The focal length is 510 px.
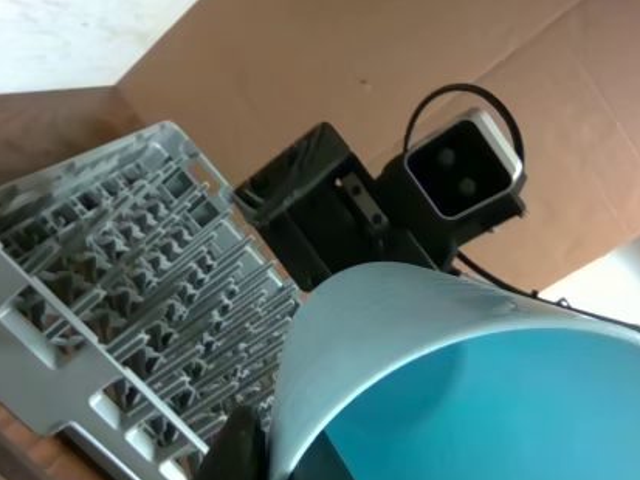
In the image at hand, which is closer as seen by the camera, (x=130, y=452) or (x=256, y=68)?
(x=130, y=452)

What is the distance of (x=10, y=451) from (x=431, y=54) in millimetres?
818

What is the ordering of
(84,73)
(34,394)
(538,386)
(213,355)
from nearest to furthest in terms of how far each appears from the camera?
(538,386) → (34,394) → (213,355) → (84,73)

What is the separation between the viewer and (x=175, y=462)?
40.1 cm

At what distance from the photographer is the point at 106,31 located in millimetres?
701

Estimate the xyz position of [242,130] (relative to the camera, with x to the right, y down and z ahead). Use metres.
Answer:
(-0.146, -0.202, 0.929)

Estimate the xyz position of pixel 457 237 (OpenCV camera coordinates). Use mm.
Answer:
(74, -1, 282)

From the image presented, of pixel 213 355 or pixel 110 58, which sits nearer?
pixel 213 355

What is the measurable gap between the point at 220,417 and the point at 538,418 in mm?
455

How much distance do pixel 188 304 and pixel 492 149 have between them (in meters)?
0.480

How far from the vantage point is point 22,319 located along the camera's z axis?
359 millimetres

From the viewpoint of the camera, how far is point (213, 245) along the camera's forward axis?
2.567 ft

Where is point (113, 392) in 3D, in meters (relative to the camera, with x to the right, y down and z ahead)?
(-0.163, 0.121, 0.381)

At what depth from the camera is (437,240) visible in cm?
28.4

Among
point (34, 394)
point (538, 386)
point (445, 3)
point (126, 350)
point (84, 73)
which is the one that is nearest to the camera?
point (538, 386)

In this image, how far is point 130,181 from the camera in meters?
0.731

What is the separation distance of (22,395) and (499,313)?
408 millimetres

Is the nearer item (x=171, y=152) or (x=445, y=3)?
(x=171, y=152)

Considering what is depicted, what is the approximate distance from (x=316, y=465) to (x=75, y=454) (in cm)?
41.8

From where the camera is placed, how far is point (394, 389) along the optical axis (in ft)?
0.491

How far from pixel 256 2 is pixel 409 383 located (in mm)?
849

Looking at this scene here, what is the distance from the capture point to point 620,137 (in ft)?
2.961

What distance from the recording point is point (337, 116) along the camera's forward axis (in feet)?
2.997
